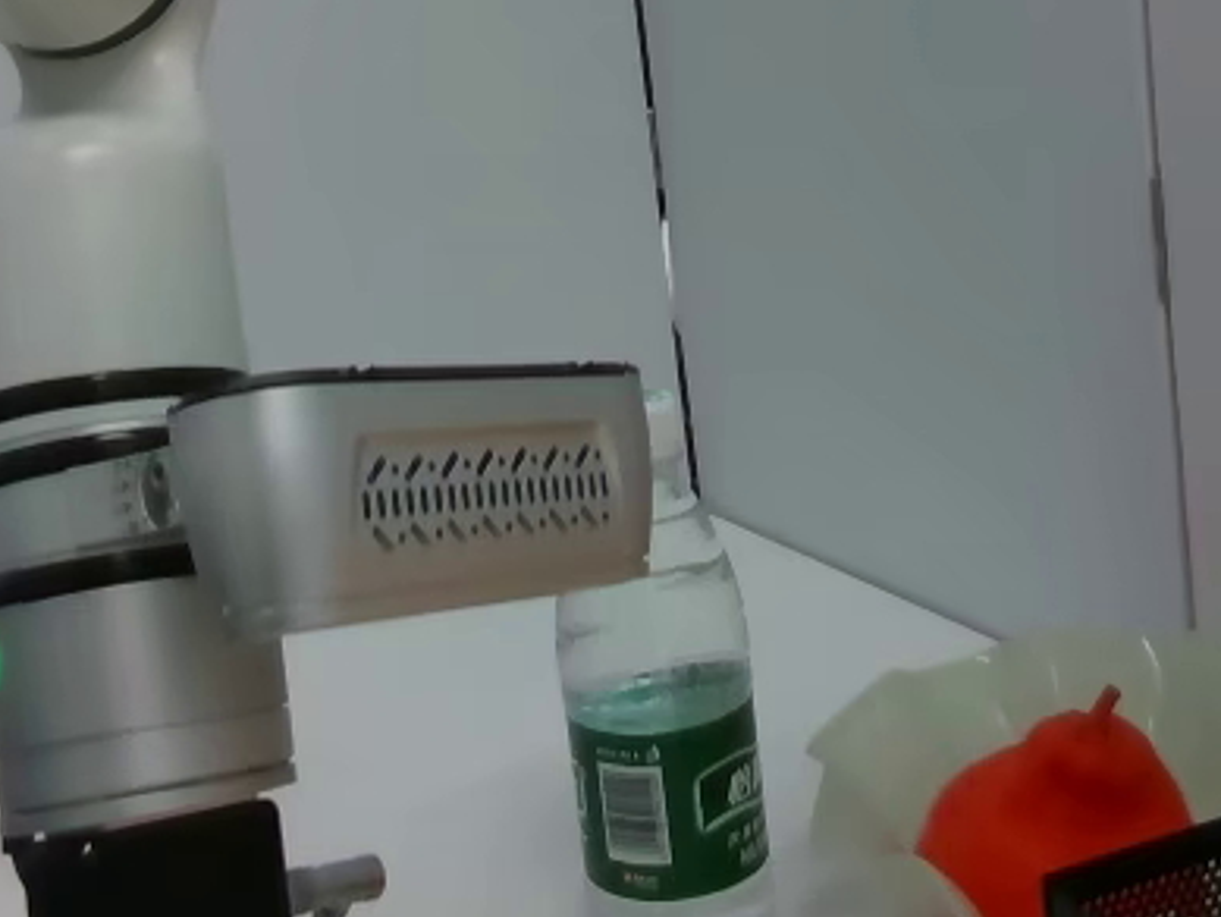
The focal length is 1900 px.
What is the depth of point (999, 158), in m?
0.78
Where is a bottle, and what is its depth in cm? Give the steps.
Location: (648, 648)
Opposite edges: (566, 700), (747, 678)
Size in pixels = √((747 - 566)² + (700 - 678)²) = 182 px
Real size ≈ 5.6 cm
Depth = focal length × real size / size in pixels = 1900 × 5.6 / 182 = 58.5 cm
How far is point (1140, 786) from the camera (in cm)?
56.2
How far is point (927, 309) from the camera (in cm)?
84.6
